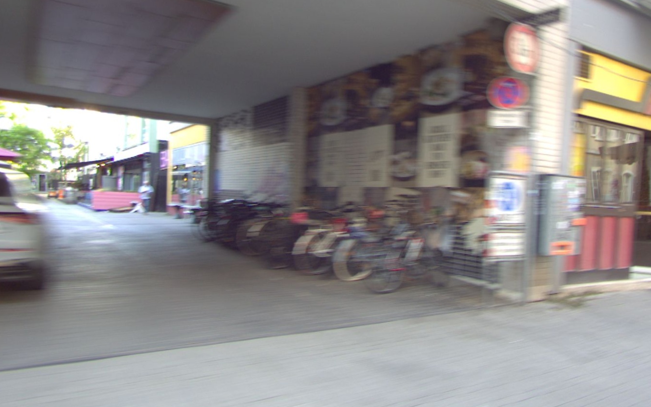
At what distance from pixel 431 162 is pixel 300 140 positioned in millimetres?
4606

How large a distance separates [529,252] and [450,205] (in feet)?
5.32

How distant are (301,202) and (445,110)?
3.93 metres

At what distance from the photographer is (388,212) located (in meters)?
9.36

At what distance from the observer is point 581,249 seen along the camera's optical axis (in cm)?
770

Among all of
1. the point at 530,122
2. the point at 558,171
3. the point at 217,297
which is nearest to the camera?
the point at 217,297

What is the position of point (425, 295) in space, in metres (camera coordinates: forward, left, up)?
(6.54, -1.36, -1.22)

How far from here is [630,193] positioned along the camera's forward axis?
10023mm

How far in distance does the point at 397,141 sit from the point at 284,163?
13.3 feet

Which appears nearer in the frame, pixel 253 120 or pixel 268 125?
pixel 268 125

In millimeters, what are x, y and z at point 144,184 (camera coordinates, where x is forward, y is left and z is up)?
(24591, 9525, 938)

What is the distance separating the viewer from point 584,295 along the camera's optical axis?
24.0 ft

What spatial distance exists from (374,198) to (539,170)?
3.58 meters

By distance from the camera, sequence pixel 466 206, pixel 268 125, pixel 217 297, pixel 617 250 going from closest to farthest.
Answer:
pixel 217 297, pixel 466 206, pixel 617 250, pixel 268 125

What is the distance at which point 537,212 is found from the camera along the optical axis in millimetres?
6475

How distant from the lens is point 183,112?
1680 cm

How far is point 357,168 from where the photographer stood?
33.6 ft

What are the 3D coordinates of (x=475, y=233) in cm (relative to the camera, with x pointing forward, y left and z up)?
(760, -237, -45)

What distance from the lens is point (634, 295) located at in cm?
757

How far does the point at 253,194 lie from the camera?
14546 mm

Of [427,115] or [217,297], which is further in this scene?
[427,115]

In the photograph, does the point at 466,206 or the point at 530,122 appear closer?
the point at 530,122

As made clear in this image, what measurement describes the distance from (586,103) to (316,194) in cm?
597
